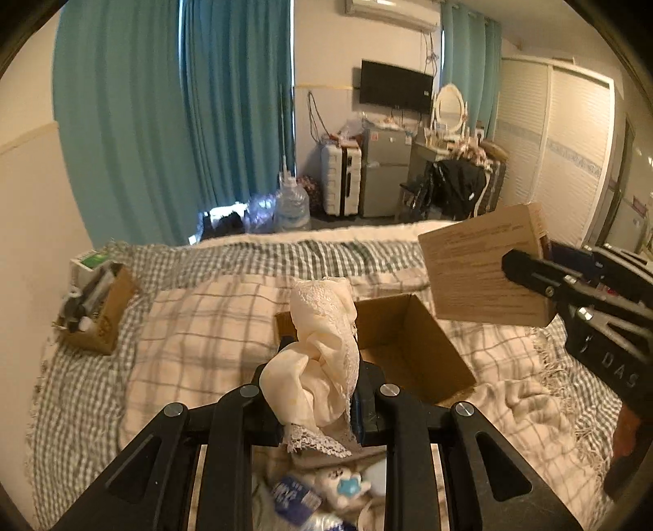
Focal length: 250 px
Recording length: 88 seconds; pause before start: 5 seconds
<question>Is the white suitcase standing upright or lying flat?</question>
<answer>Standing upright</answer>
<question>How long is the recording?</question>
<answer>88 seconds</answer>
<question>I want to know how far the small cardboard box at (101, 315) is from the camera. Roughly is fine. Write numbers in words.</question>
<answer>Thirty-eight centimetres</answer>
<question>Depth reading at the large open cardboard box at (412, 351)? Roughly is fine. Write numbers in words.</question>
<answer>Thirty-seven centimetres</answer>
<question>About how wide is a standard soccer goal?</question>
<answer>A standard full-size soccer goal is 7.32 metres wide, or 24 feet.</answer>
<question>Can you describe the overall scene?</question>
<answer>A black gripper holds a cream, lace-trimmed cloth over a bed covered with checked fabric, where boxes and small items are lying. Behind the bed are teal curtains, a suitcase, a small fridge, a wall-mounted screen and a wardrobe. Part of a second gripper is at the right, next to a wood-patterned block or box.</answer>
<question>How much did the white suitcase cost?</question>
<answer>The photo can't tell me what the suitcase cost.</answer>
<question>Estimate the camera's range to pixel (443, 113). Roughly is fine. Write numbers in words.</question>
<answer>One hundred eighty-six centimetres</answer>
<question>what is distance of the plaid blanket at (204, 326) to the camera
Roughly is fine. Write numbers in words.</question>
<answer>Thirty-eight centimetres</answer>
